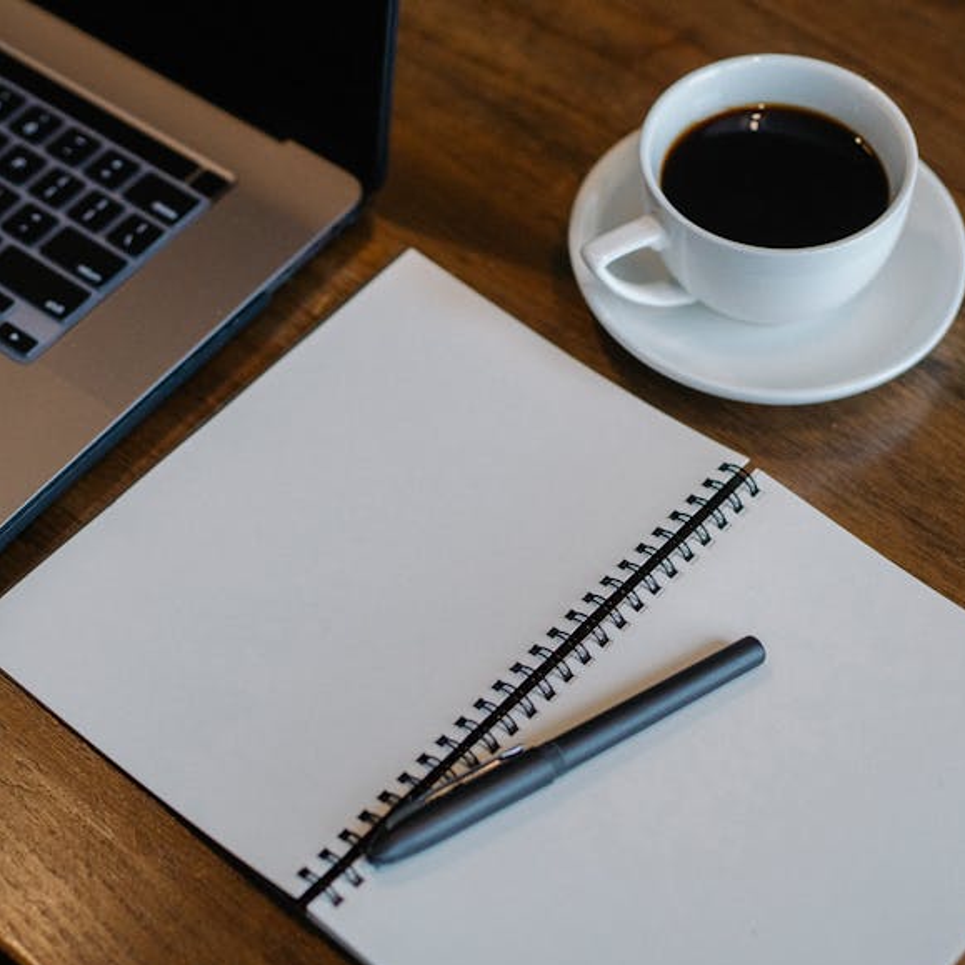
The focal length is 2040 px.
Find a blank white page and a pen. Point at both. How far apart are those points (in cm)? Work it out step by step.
Blank white page: at (339, 565), depth ≈ 68.3 cm
Pen: at (550, 757), depth ≈ 63.8 cm
Gap across the image ≈ 9.2 cm
Depth gap = 68.3 - 63.8 = 4.5 cm
Total distance = sqrt(gap across the image^2 + depth gap^2) = sqrt(9.2^2 + 4.5^2) = 10.2 cm
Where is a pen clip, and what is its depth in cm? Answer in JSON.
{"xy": [459, 780], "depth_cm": 63.7}
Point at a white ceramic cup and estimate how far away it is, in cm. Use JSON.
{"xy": [744, 262], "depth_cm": 67.8}
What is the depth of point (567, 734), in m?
0.644
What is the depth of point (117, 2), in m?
0.755
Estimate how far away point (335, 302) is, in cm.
74.6
